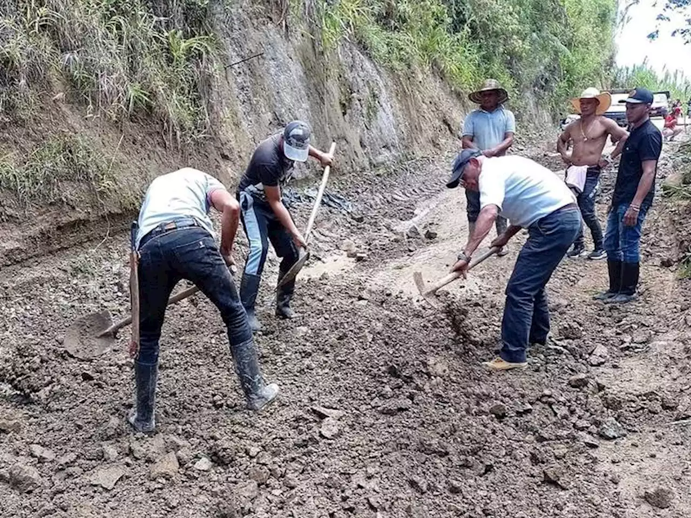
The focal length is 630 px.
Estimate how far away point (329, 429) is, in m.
3.418
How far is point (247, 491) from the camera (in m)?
2.980
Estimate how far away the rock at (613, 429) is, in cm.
342.2
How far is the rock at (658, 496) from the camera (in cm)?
282.6
